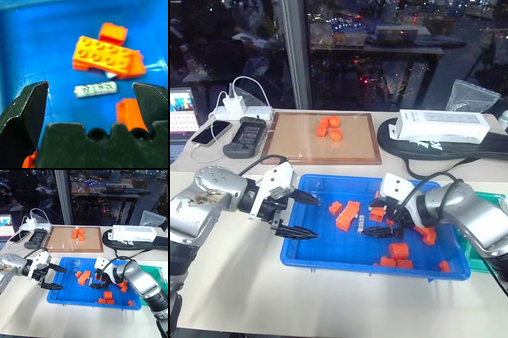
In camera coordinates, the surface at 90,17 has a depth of 192 mm.
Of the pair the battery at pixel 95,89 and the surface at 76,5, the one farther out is the surface at 76,5.
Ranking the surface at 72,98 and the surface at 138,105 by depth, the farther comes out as the surface at 72,98.
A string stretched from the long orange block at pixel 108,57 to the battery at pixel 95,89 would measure 36 mm.
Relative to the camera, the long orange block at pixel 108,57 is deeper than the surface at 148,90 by 59 mm.
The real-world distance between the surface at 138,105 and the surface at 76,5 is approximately 170 mm.
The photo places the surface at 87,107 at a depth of 153 mm.
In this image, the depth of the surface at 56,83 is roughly 159 mm.
